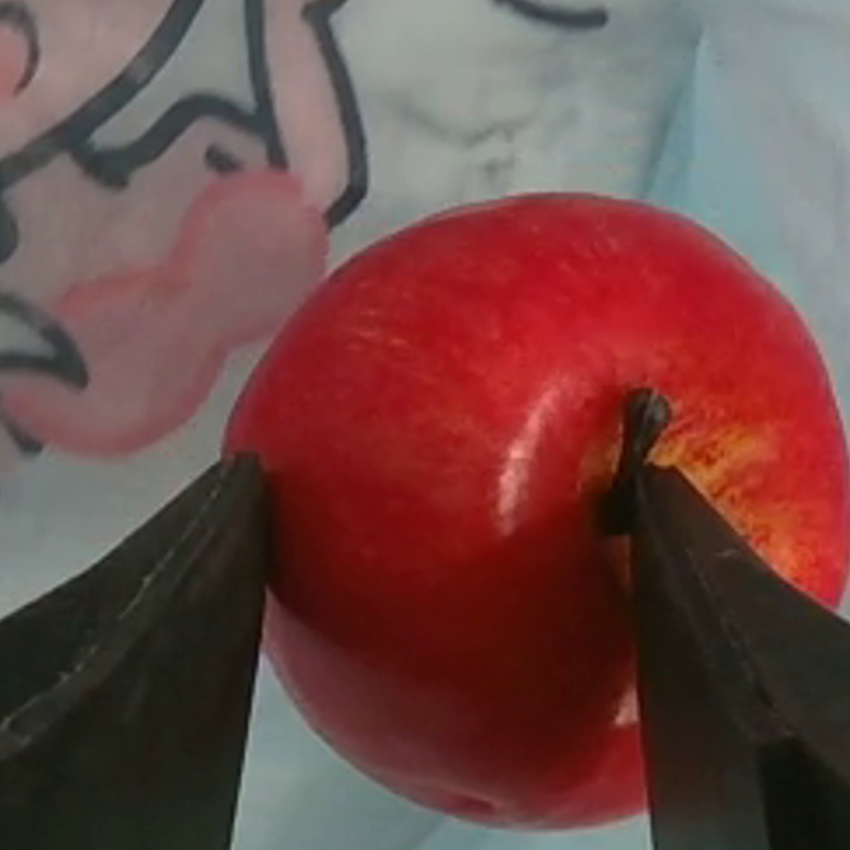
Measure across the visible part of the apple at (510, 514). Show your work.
Real span ≈ 7.0 cm
Edges: (311, 725), (746, 266)
Span in the image = √((746 − 311)² + (725 − 266)²) = 632 px
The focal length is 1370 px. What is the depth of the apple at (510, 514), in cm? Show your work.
Distance = focal length × real span ÷ span in the image = 1370 × 7.0 ÷ 632 = 15.2 cm
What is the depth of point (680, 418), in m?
0.146
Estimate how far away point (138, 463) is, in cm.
23.7
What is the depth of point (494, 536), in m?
0.136
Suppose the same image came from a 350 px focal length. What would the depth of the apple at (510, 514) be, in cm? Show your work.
Distance = focal length × real span ÷ span in the image = 350 × 7.0 ÷ 632 = 3.9 cm
